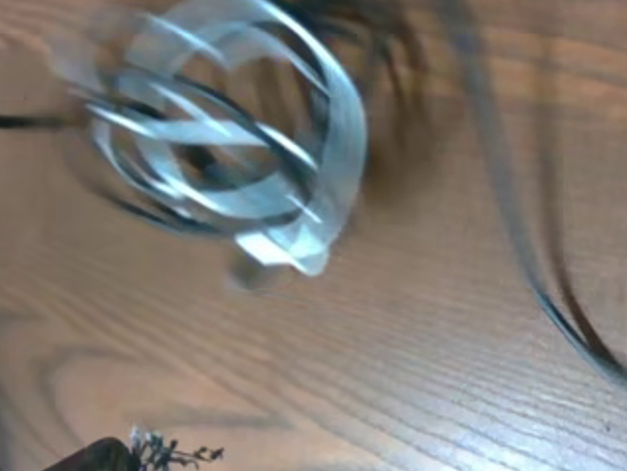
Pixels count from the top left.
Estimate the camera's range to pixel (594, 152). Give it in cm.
I'd say 26.2 centimeters.
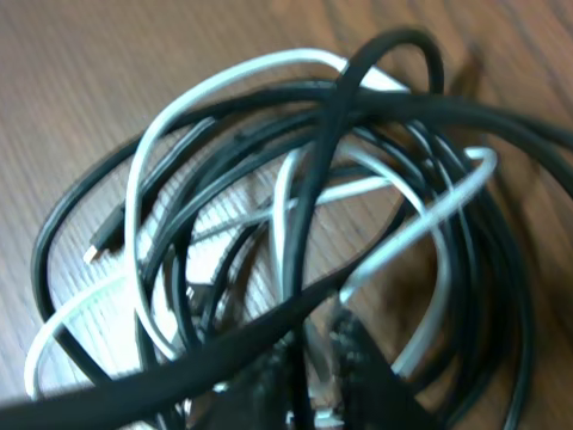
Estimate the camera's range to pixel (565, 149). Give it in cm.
I'd say 11.7 centimeters.
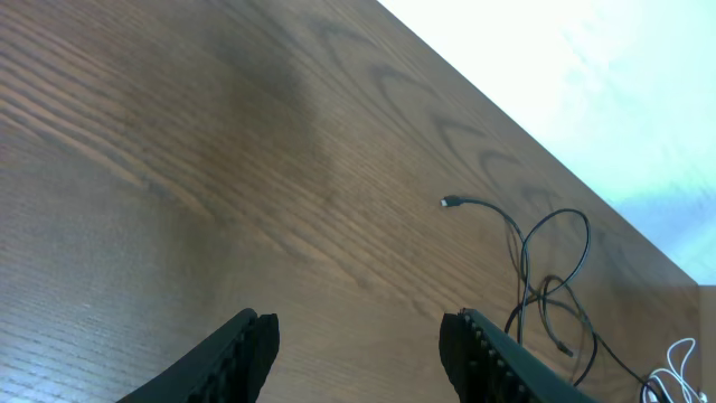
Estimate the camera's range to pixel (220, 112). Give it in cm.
I'd say 34.3 centimeters.
